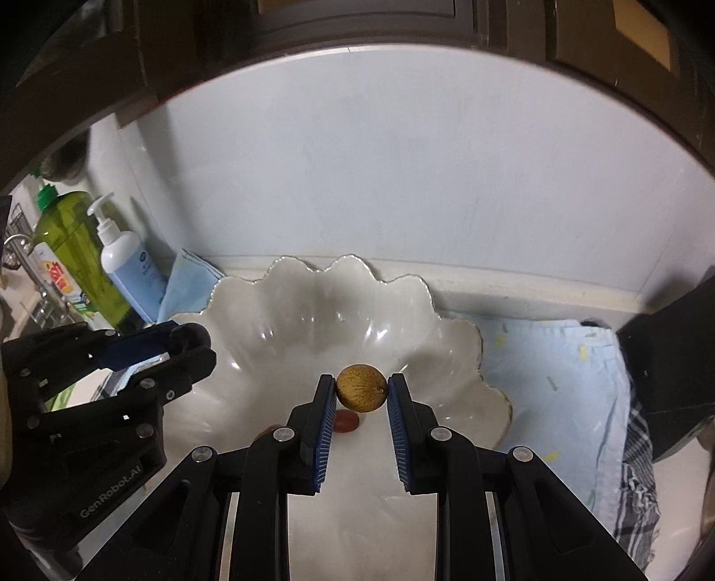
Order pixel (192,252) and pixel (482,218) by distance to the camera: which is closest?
pixel (482,218)
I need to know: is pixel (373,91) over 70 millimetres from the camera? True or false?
true
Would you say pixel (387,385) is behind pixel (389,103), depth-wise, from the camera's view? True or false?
false
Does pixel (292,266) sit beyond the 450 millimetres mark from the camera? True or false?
false
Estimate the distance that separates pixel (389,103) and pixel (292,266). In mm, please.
165
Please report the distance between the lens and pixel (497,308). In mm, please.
254
